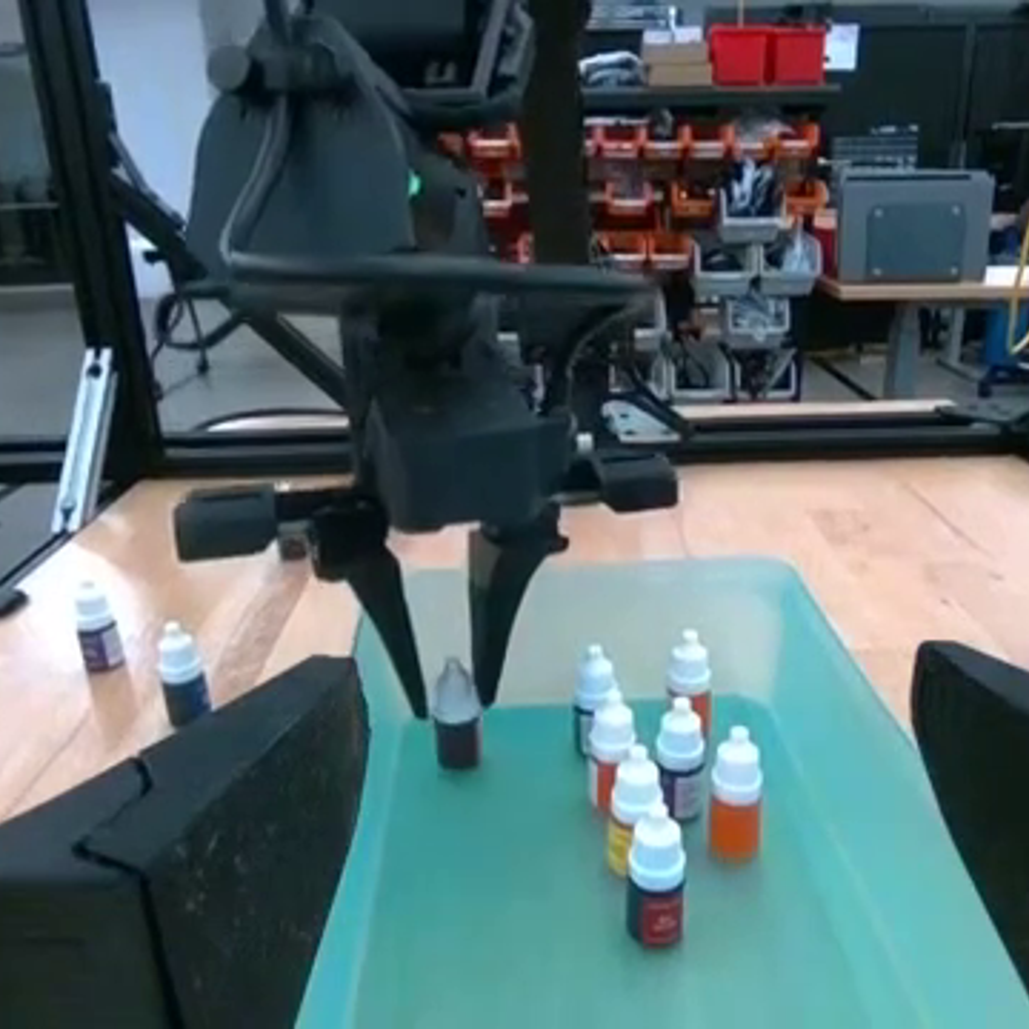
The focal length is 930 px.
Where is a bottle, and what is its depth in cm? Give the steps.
Pixel: (738, 756)
Edge pixels: (732, 861), (739, 727)
Size in pixels = sqrt((739 - 732)**2 + (861 - 727)**2) = 134 px
True size ~ 5.0 cm
Distance = focal length * true size / size in pixels = 930 * 5.0 / 134 = 34.7 cm
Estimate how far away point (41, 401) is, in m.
2.96
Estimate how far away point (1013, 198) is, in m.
3.08
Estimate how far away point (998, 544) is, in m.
0.57
